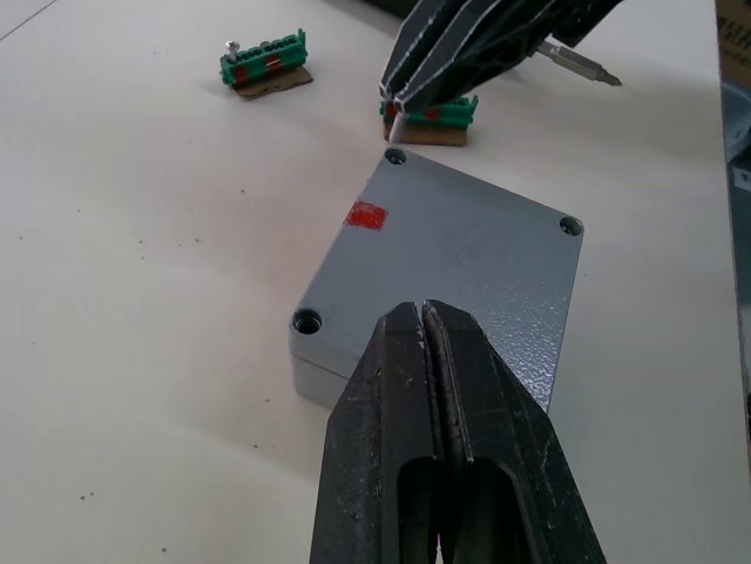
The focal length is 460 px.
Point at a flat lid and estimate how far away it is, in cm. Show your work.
Position in the image: (469, 259)
Endpoints: (317, 270), (566, 320)
Span in the image = √((566 − 317)² + (320 − 270)²) = 254 px
Actual span ≈ 7.5 cm
Depth = focal length × actual span / span in the image = 460 × 7.5 / 254 = 13.6 cm
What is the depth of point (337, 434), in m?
0.06
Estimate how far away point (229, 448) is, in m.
0.16
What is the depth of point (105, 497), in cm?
14.3
